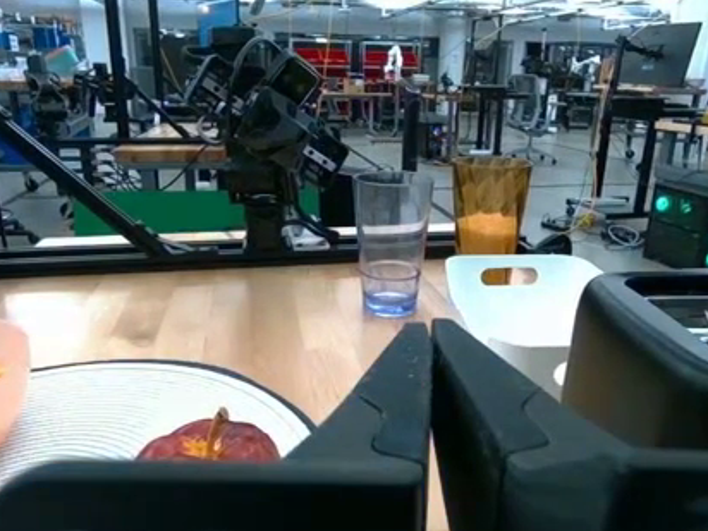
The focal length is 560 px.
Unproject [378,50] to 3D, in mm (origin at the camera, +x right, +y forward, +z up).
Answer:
(232, 5171, 1987)

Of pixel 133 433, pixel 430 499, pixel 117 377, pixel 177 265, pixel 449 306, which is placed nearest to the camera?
pixel 430 499

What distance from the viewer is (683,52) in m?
4.079

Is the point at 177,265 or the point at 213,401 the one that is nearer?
the point at 213,401

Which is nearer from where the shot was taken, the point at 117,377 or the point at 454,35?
the point at 117,377

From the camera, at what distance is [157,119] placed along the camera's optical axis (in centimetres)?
276.9

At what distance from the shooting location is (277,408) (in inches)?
17.49

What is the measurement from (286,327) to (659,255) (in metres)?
3.829

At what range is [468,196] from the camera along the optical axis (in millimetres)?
656

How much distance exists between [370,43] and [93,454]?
17.147 ft

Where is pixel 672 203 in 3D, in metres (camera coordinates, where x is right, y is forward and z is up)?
(2.087, 3.617, 0.405)

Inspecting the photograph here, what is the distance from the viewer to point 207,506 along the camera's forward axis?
0.037 metres

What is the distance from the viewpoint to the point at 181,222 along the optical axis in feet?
6.772

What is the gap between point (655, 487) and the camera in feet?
0.115

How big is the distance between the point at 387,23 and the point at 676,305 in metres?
5.348

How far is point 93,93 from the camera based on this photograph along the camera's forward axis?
2.770 m

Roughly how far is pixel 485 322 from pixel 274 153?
11.40 inches

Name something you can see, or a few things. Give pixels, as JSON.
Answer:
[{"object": "red apple", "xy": [207, 445]}]
